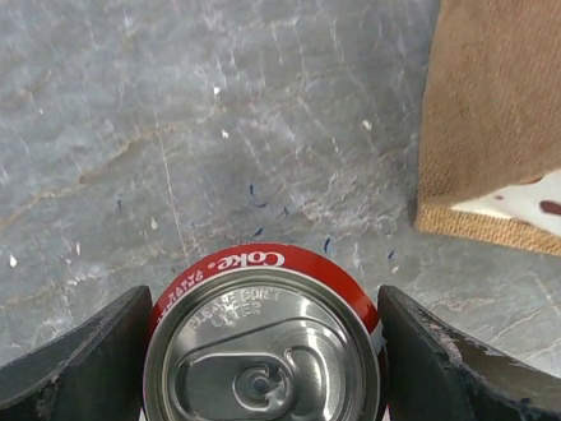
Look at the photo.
Q: Depth reading at pixel (139, 186)? Answer in inches. Answer in JSON.
A: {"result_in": 9.8}
Q: Depth reading at pixel (212, 103)? Answer in inches. Answer in JSON.
A: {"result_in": 10.2}
Q: Depth reading at pixel (17, 75)? Answer in inches. Answer in JSON.
A: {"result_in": 10.3}
Q: Depth reading at pixel (510, 332)? Answer in inches. Answer in JSON.
A: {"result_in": 9.3}
Q: Depth reading at pixel (41, 17)? Answer in inches. Answer in JSON.
A: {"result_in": 10.6}
Q: Depth reading at pixel (185, 231)? Answer in inches. Answer in JSON.
A: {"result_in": 9.7}
Q: What's the depth to pixel (148, 144)? Answer in inches. Answer in JSON.
A: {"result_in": 10.0}
Q: What's the spatial distance between pixel (510, 332) and pixel (17, 75)? Answer in inches. Answer in JSON.
A: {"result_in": 11.1}
